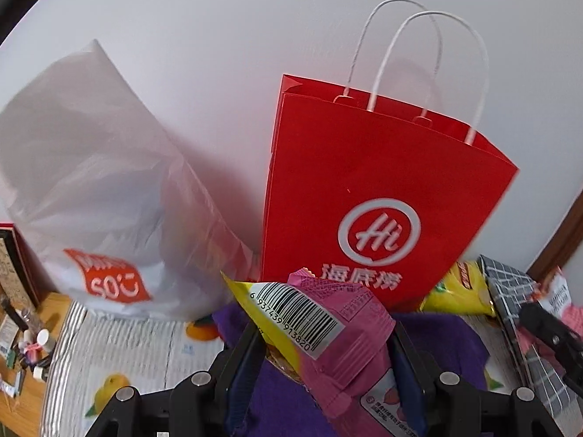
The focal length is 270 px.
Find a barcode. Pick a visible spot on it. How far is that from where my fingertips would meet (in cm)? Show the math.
Where the fingertips would meet: pixel (324, 327), depth ~ 13.1 cm
Barcode: pixel (306, 322), depth ~ 9.6 cm
Ahead = object depth - fingertip depth = 9.6 - 13.1 = -3.5 cm
Right of the fingertips ~ -0.6 cm
Down from the fingertips ~ -1.1 cm
Straight-line distance = sqrt(ahead**2 + right**2 + down**2) = sqrt((-3.5)**2 + (-0.6)**2 + (-1.1)**2) = 3.7 cm
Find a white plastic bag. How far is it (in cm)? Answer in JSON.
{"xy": [120, 220], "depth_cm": 15.8}
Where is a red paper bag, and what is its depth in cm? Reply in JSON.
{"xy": [377, 198], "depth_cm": 23.2}
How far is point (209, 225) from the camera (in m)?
0.260
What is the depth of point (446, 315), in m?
0.364
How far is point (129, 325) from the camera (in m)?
0.275
